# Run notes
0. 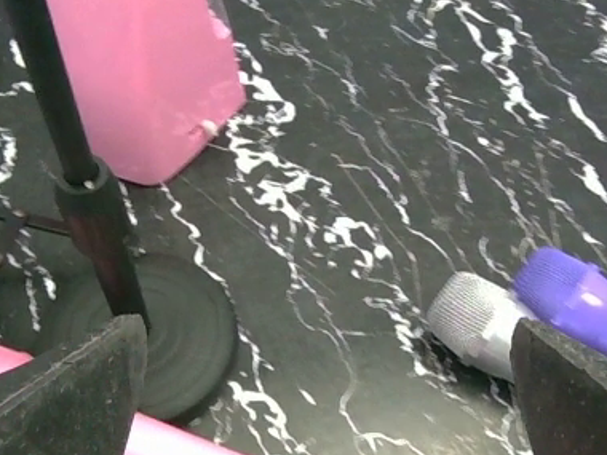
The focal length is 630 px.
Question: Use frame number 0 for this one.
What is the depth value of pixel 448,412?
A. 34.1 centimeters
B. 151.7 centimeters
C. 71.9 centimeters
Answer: A.

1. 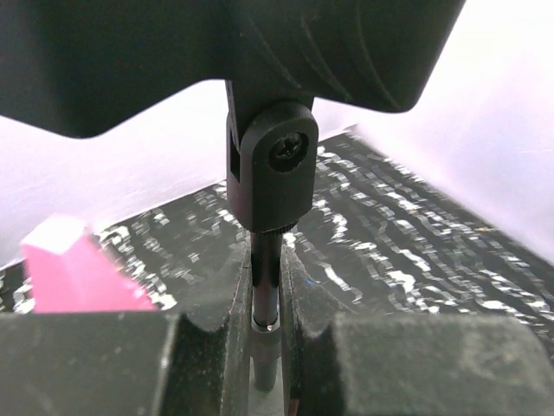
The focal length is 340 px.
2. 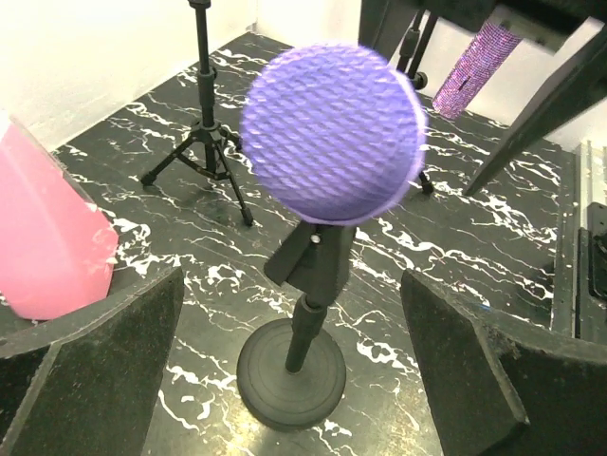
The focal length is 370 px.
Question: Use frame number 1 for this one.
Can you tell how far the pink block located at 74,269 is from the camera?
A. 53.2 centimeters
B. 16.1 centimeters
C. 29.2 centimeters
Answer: C.

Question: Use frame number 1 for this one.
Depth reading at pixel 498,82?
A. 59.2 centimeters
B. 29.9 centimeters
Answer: A.

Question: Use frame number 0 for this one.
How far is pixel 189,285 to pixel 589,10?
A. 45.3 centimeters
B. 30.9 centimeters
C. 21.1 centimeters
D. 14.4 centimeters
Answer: A.

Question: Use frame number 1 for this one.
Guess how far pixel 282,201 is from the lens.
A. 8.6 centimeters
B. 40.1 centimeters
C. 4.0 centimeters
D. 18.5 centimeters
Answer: A.

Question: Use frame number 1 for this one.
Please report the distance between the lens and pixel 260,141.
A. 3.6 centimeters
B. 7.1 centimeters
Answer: B.

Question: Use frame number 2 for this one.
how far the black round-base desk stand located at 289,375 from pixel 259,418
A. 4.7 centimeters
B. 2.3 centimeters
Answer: A.

